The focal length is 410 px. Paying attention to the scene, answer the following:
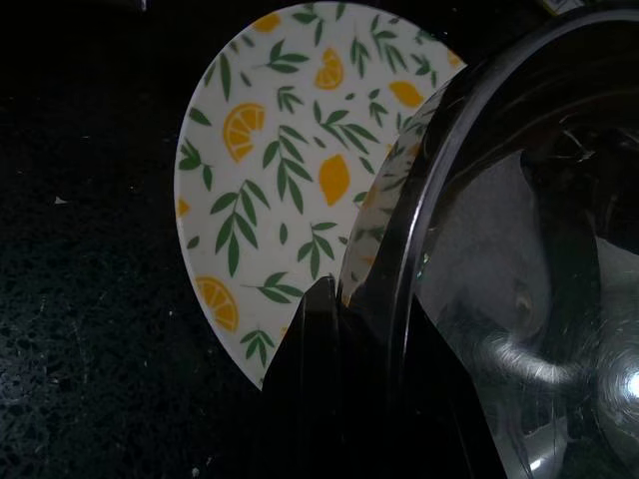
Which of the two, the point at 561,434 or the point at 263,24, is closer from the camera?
the point at 561,434

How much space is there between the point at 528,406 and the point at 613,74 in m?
0.105

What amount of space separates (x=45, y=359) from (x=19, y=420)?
0.017 m

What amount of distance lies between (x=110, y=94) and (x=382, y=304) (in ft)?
0.457

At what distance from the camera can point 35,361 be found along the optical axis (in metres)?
0.120

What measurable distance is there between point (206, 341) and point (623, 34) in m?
0.145

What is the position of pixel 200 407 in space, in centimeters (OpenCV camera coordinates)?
(-4.0, 5.9, 13.5)

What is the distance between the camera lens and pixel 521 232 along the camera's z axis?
0.133m

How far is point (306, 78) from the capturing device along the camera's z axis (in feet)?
0.611

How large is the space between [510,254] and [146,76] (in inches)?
5.95

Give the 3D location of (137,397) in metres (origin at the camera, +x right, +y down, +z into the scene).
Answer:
(-0.058, 0.052, 0.128)

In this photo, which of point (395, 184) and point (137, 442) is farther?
point (137, 442)

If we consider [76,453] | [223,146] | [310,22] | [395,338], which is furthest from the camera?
[310,22]

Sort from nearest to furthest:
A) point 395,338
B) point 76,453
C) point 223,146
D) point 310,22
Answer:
point 395,338 → point 76,453 → point 223,146 → point 310,22

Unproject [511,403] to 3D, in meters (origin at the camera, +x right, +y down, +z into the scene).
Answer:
(0.063, 0.057, 0.133)

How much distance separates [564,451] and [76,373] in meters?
0.161

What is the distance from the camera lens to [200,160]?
150 mm

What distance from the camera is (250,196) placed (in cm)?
15.4

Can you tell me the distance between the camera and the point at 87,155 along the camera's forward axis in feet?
0.471

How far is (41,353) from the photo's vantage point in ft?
0.399

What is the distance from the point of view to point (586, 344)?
14.6cm

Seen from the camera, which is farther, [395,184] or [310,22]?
[310,22]

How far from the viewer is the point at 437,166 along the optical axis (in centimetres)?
6.8
